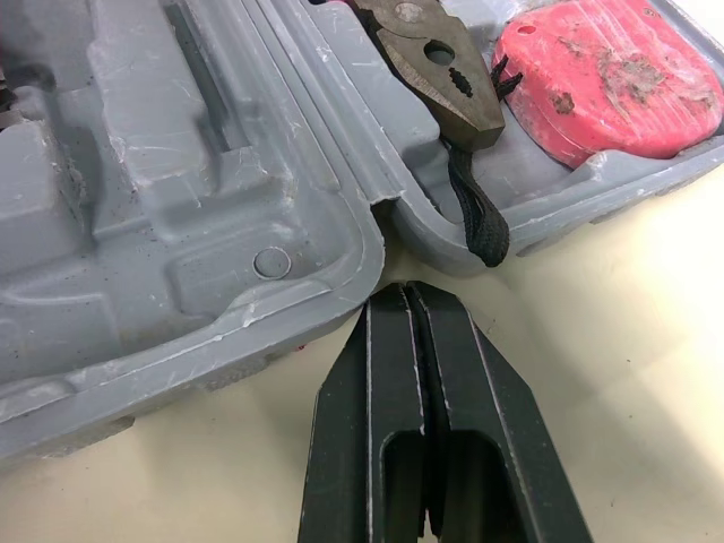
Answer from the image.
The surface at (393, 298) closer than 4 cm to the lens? no
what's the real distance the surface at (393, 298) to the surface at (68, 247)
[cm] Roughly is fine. 6 cm
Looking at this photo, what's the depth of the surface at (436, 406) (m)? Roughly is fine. 0.06 m
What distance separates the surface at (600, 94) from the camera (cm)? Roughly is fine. 11 cm
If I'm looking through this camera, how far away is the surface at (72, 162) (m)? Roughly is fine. 0.09 m
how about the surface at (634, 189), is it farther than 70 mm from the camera yes
